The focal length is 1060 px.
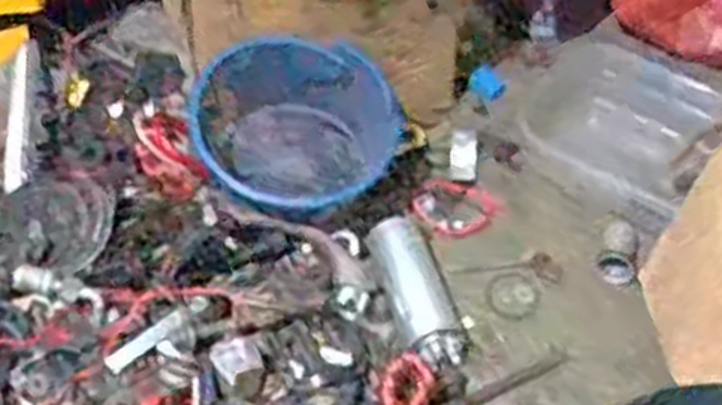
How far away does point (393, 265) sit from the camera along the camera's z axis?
3.150 feet

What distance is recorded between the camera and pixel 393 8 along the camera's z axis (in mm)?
1016

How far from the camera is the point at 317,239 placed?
986 millimetres

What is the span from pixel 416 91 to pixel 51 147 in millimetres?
369

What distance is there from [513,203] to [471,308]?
0.126 meters

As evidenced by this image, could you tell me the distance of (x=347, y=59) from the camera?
3.343 ft

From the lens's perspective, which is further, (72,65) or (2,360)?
(72,65)

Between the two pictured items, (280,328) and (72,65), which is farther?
(72,65)

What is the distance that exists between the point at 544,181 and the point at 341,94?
0.213m

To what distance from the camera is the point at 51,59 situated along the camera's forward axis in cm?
104.7

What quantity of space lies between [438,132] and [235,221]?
245 millimetres

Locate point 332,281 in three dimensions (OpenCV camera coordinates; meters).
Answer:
(-0.026, 0.070, 0.956)

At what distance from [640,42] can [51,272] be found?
679 mm

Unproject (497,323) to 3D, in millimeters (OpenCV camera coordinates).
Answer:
(119, 106, 956)

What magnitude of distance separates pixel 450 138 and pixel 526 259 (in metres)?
0.165

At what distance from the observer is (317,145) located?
1.056 meters

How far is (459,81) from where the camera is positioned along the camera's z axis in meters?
1.145

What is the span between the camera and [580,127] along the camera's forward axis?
3.764 feet

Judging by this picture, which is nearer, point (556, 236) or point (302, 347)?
point (302, 347)

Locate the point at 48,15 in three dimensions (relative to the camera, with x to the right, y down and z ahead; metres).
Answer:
(-0.317, -0.189, 1.055)

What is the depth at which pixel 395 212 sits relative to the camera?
101.8cm
